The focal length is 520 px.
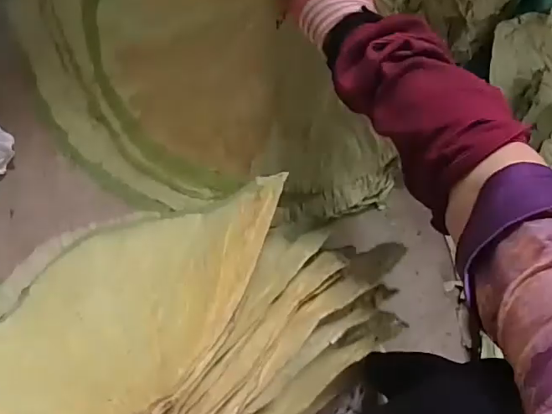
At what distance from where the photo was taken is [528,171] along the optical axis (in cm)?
30.3

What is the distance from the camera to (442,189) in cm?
35.8

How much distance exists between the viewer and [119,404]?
0.422m

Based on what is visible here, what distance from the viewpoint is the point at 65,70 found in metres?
0.615

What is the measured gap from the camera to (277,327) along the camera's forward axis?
0.444 meters

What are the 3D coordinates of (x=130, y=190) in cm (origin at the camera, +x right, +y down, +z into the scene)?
(-18.1, -2.2, 62.9)

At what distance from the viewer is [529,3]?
2.151ft

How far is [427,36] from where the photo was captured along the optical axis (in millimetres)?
399

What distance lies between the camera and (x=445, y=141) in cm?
33.8

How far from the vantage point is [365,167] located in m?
0.639
